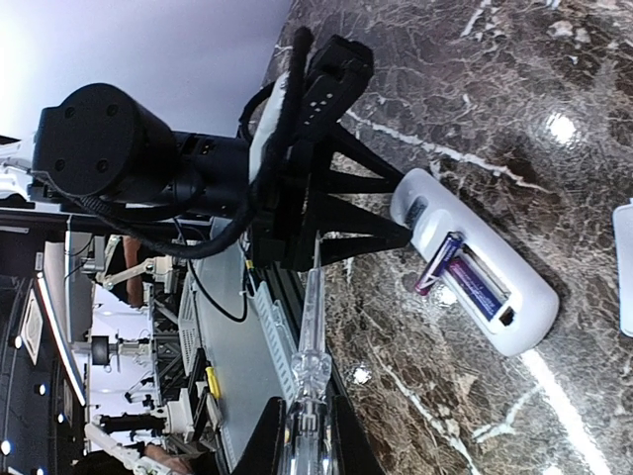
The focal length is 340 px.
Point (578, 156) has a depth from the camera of 133mm.
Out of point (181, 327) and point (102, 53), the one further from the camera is point (181, 327).
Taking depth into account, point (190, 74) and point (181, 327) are 974mm apart.
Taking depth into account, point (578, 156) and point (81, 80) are 715mm apart.
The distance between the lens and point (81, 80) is 493mm.
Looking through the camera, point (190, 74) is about 560mm away.
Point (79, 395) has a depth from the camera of 3899mm.
